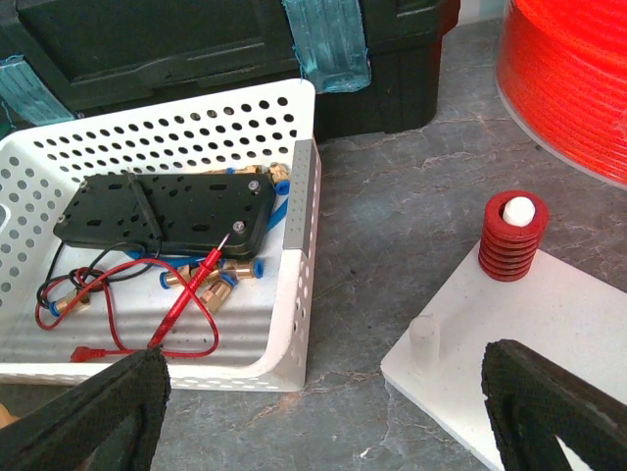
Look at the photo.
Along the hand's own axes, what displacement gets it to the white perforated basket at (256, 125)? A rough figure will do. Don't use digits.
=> five centimetres left, one centimetre up, twenty-four centimetres forward
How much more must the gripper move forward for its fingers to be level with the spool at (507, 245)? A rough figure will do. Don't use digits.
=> ten centimetres
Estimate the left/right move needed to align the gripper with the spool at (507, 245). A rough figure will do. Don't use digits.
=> ten centimetres right
